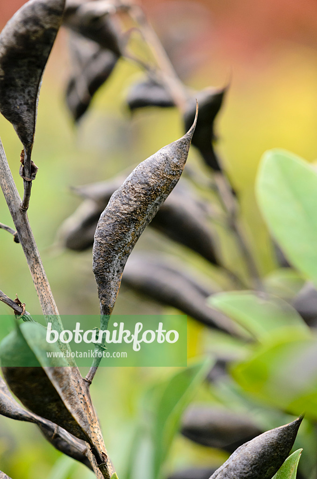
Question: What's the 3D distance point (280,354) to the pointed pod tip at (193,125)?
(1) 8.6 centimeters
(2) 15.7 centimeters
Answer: 1

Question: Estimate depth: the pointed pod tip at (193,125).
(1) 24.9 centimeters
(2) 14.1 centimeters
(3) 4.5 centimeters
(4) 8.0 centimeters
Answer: 2

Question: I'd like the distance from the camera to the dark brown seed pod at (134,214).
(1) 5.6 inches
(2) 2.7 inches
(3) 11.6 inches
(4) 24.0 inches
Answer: 1

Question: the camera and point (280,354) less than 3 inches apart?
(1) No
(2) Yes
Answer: 1

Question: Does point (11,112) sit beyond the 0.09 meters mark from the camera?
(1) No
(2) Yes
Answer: 2

